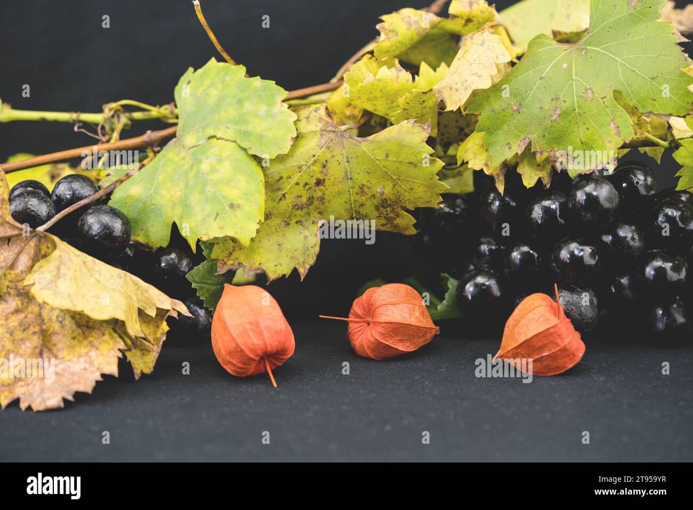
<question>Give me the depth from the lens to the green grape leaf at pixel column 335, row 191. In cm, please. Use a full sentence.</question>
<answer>In this image, the depth of the green grape leaf at pixel column 335, row 191 is roughly 51.5 cm.</answer>
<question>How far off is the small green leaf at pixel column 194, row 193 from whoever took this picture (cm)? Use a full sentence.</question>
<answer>The small green leaf at pixel column 194, row 193 sits 49.6 cm from the camera.</answer>
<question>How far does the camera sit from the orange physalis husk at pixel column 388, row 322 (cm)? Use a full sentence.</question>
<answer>The distance between the lens and the orange physalis husk at pixel column 388, row 322 is 48.0 cm.</answer>
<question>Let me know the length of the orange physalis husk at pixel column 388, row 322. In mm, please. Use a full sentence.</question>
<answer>Taking its longest dimension, the orange physalis husk at pixel column 388, row 322 measures about 50 mm.</answer>
